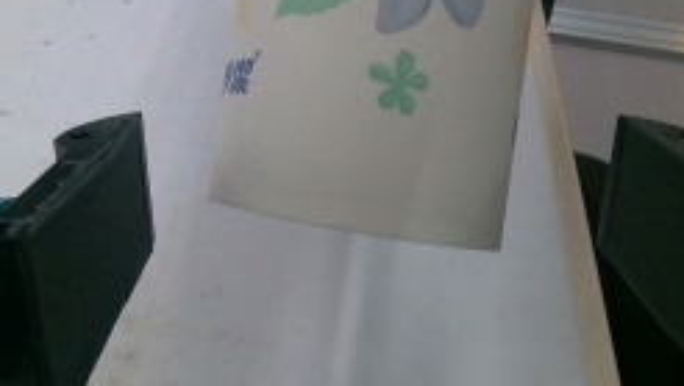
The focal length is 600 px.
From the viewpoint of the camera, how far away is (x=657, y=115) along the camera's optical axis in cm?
102.5

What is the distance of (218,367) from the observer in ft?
0.628

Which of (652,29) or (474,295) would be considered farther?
(652,29)

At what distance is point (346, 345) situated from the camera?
19.8 centimetres

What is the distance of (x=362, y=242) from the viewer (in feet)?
0.715

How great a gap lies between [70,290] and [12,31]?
9.40 inches

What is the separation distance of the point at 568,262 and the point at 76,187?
18.2 cm

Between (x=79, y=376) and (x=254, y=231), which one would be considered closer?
(x=79, y=376)

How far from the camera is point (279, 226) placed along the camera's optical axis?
0.220 metres

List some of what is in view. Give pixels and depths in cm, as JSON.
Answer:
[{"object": "cup", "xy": [387, 18], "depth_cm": 10.7}]

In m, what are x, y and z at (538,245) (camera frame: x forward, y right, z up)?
(0.222, 0.070, -0.019)

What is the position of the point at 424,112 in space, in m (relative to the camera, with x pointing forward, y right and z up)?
(0.107, 0.014, 0.014)

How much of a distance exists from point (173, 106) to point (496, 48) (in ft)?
0.556

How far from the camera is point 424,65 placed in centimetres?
10.7

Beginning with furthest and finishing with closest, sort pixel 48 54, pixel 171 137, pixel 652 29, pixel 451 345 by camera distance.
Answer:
pixel 652 29 → pixel 48 54 → pixel 171 137 → pixel 451 345

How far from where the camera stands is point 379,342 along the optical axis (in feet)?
0.652

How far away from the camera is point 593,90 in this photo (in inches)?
41.29

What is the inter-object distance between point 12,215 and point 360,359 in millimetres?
139
